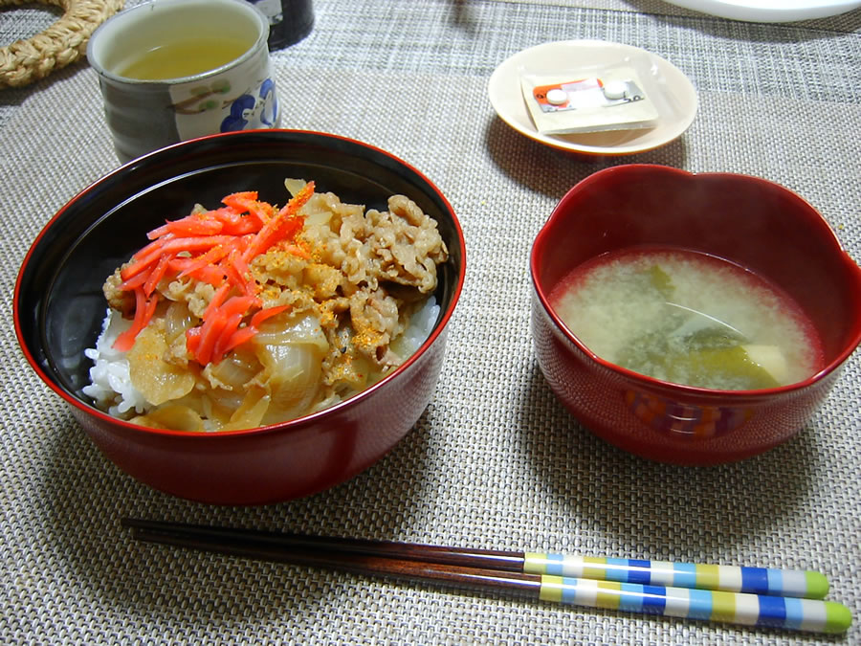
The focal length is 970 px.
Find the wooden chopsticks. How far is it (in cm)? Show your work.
Pixel: (540, 576)
Edges: (127, 524), (850, 616)
Size in pixels = sqrt((850 - 127)^2 + (616 - 524)^2) = 729 px
Actual size ≈ 21.9 cm
Depth = focal length * actual size / size in pixels = 970 * 21.9 / 729 = 29.1 cm
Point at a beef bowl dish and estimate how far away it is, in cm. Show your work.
Pixel: (244, 310)
Edges: (22, 348), (462, 276)
Size in pixels = sqrt((462 - 22)^2 + (348 - 276)^2) = 446 px
Actual size ≈ 14.3 cm
Depth = focal length * actual size / size in pixels = 970 * 14.3 / 446 = 31.1 cm
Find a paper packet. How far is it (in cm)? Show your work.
Pixel: (588, 100)
Edges: (523, 98), (654, 103)
Size in pixels = sqrt((654 - 523)^2 + (103 - 98)^2) = 131 px
Actual size ≈ 6.0 cm
Depth = focal length * actual size / size in pixels = 970 * 6.0 / 131 = 44.4 cm
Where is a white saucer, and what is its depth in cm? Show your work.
Pixel: (594, 55)
Edges: (489, 82), (695, 109)
Size in pixels = sqrt((695 - 489)^2 + (109 - 82)^2) = 208 px
Actual size ≈ 9.8 cm
Depth = focal length * actual size / size in pixels = 970 * 9.8 / 208 = 45.7 cm
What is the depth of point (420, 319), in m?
0.333
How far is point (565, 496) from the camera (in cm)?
31.6
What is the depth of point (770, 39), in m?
0.530
